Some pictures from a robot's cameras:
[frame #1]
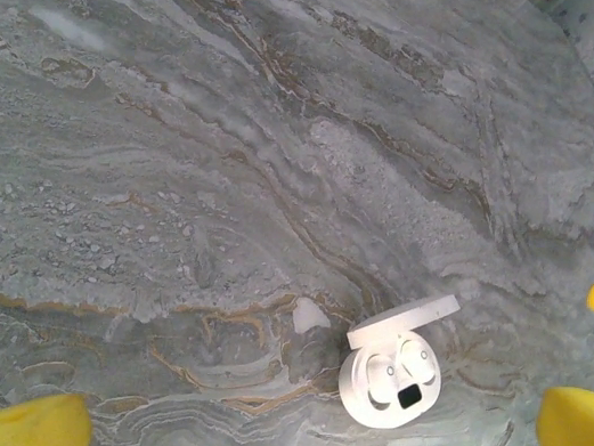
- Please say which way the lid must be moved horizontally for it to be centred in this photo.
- left
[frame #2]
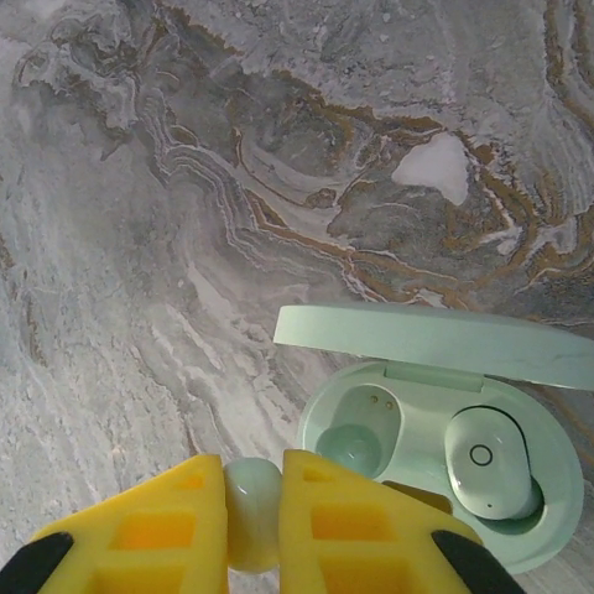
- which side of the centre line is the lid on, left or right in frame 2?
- right
